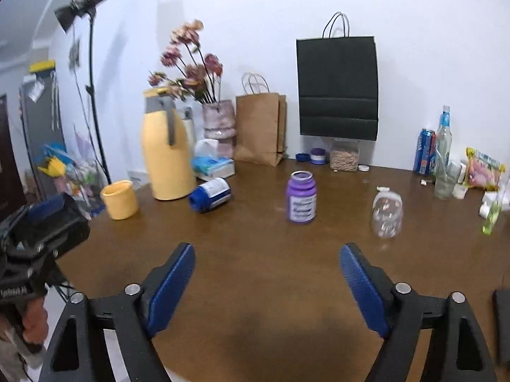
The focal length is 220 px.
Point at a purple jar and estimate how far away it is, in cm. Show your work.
Pixel: (301, 186)
Edge pixels: (301, 171), (301, 223)
Size in pixels = 223 - 171 = 52 px
Actual size ≈ 10.9 cm
Distance from the camera = focal length × actual size / size in pixels = 220 × 10.9 / 52 = 46.1 cm
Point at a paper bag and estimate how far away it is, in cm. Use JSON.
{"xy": [260, 113], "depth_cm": 76.5}
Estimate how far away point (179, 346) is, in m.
0.204
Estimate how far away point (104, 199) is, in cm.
45.9
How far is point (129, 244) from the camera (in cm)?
39.3
